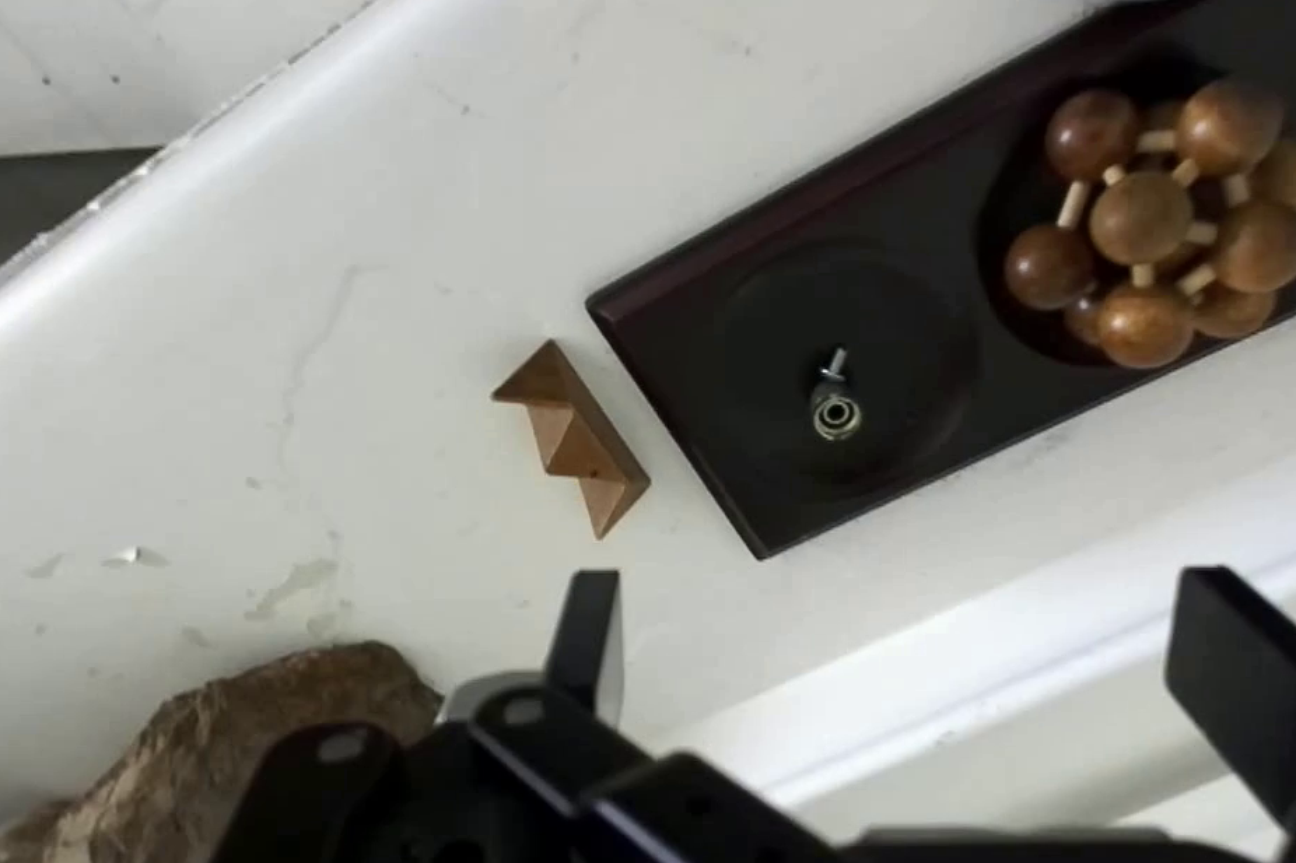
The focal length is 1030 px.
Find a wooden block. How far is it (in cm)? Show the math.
Location: (581, 446)
Opposite edges: (520, 366), (625, 511)
Span in pixels = sqrt((625 - 520)**2 + (511 - 366)**2) = 179 px
Actual span ~ 5.8 cm
Depth = focal length * actual span / span in pixels = 1030 * 5.8 / 179 = 33.4 cm
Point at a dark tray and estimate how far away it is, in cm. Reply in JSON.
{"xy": [854, 258], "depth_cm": 30.0}
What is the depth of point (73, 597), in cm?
37.3
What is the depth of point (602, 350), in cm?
32.6
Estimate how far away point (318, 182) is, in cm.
29.2
